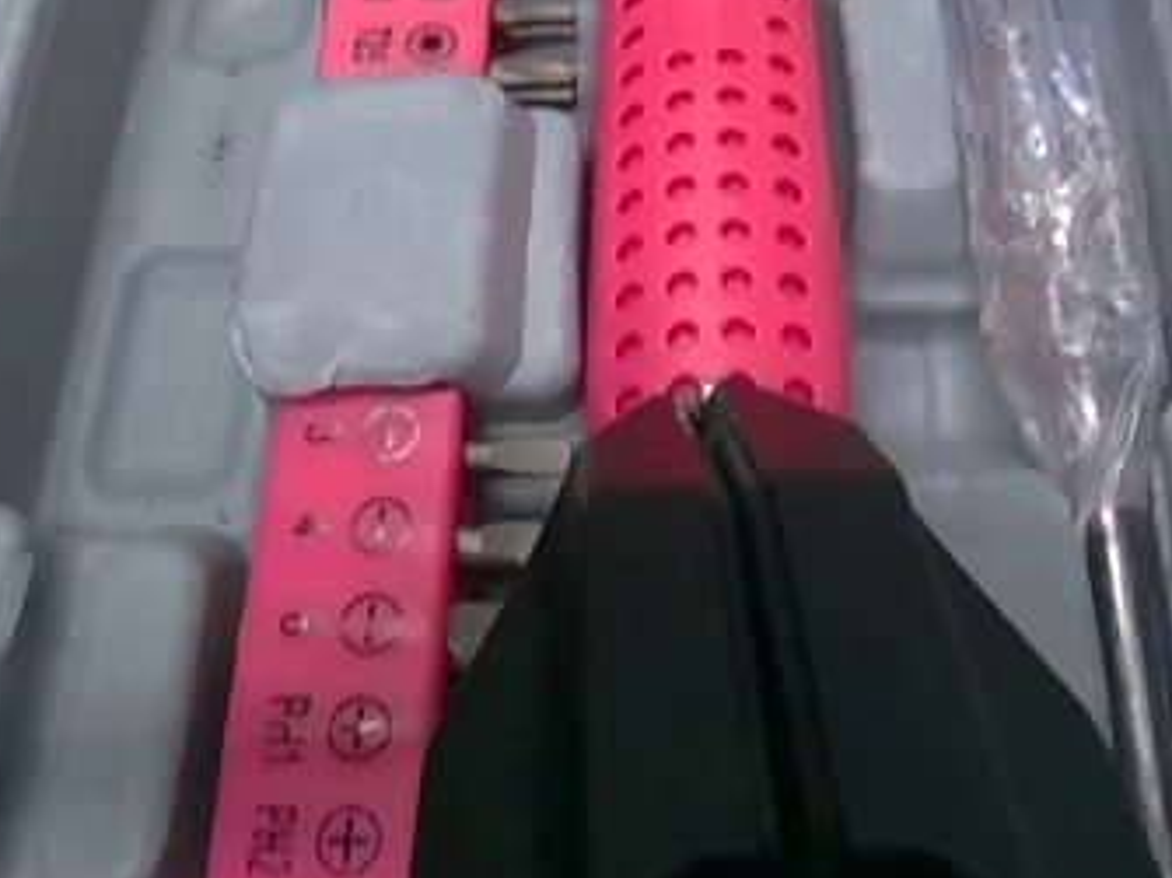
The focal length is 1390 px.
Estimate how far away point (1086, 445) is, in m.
0.11
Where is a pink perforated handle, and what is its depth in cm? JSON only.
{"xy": [718, 274], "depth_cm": 11.7}
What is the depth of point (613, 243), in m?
0.12
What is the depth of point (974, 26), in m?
0.14
